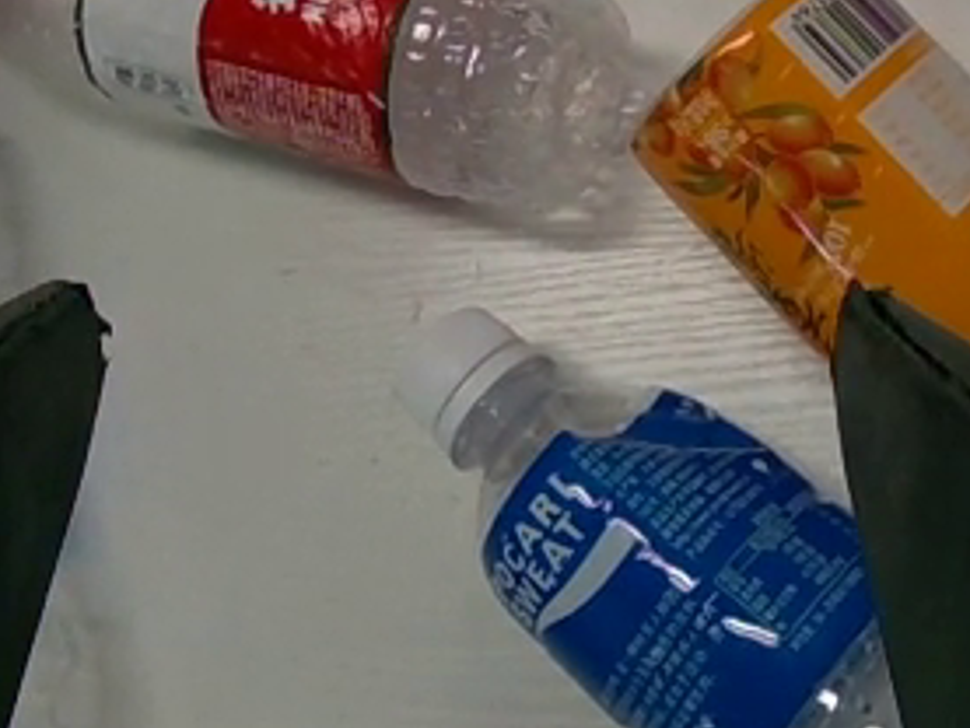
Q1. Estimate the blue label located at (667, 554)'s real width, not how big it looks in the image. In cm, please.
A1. 6.8

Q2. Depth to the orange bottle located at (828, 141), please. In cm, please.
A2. 26.1

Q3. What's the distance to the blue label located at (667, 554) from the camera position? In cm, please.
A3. 26.4

